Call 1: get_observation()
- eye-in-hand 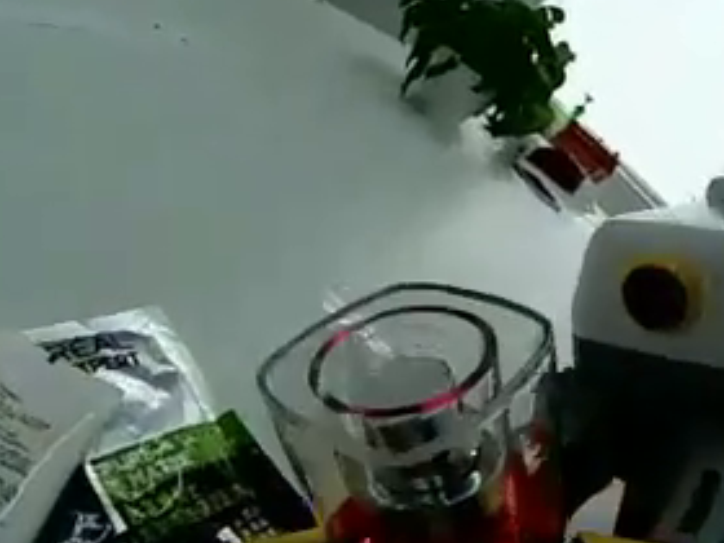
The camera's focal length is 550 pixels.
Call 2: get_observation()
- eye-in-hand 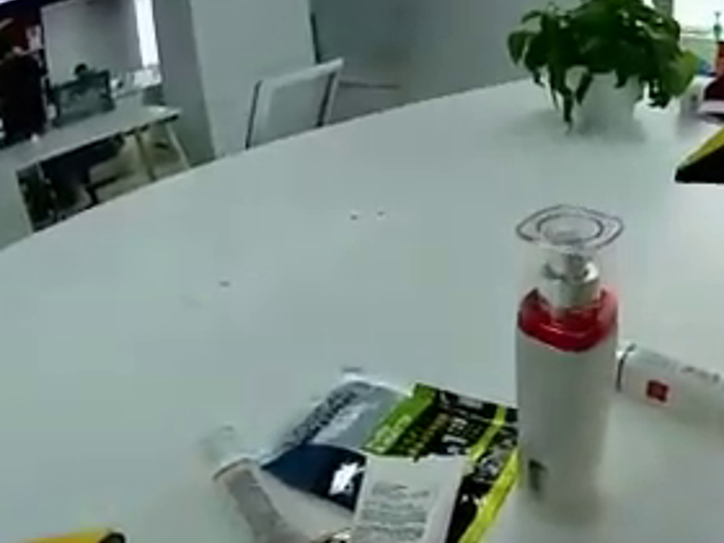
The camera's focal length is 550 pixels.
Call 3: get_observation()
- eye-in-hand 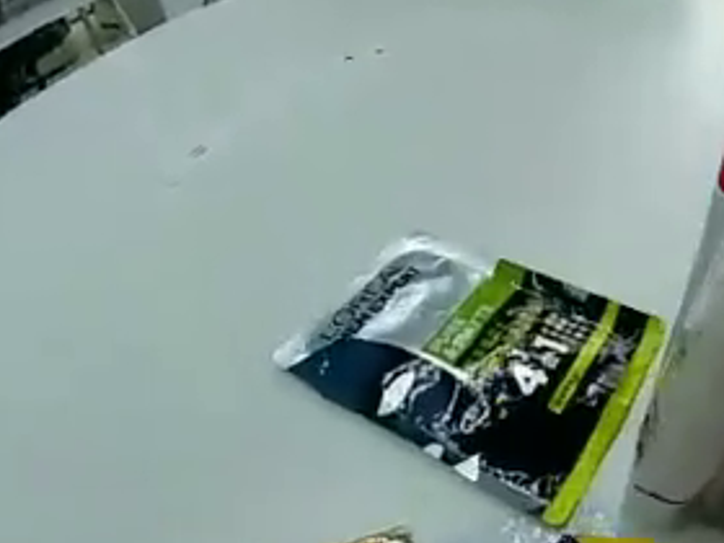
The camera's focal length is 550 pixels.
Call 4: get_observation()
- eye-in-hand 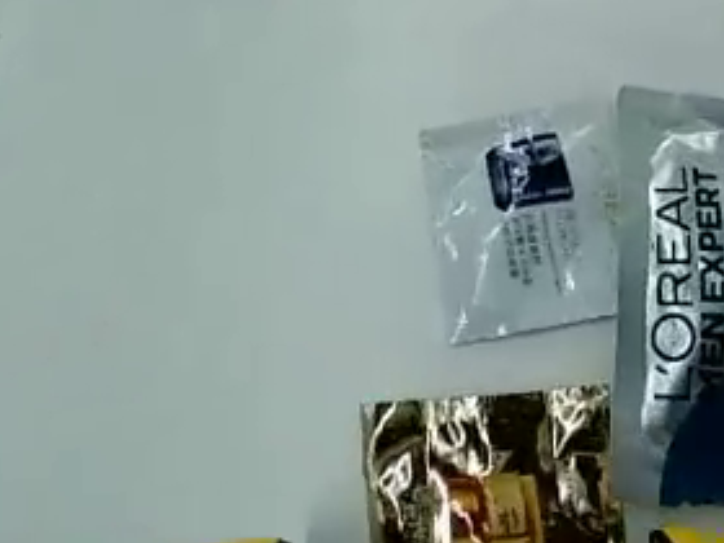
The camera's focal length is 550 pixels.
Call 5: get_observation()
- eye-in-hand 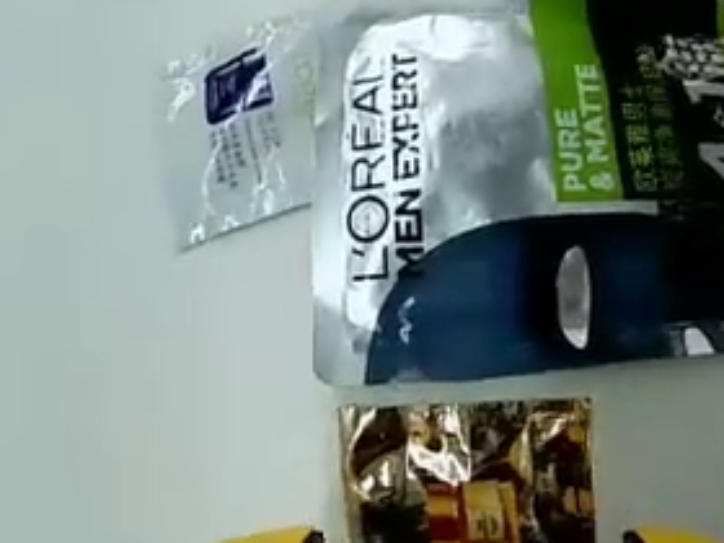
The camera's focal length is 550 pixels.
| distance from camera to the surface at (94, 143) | 168 mm. |
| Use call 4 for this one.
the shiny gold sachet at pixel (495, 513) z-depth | 120 mm. |
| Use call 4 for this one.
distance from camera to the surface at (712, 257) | 121 mm. |
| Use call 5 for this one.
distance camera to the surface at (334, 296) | 140 mm. |
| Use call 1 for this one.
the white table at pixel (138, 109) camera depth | 370 mm. |
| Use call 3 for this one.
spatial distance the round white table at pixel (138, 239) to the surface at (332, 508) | 259 mm. |
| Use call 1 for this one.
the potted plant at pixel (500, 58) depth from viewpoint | 881 mm. |
